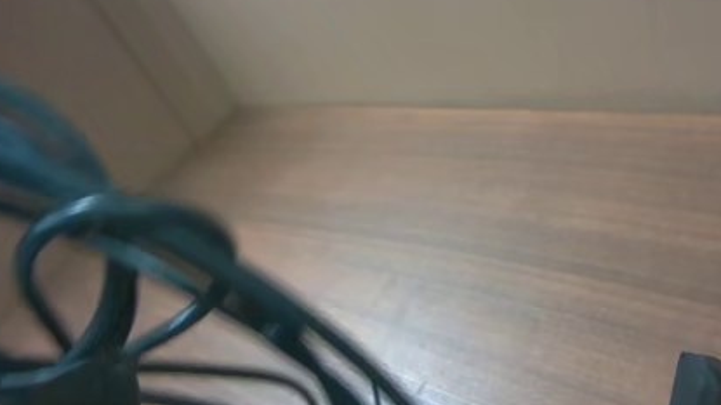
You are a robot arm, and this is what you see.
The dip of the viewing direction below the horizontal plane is 34°.
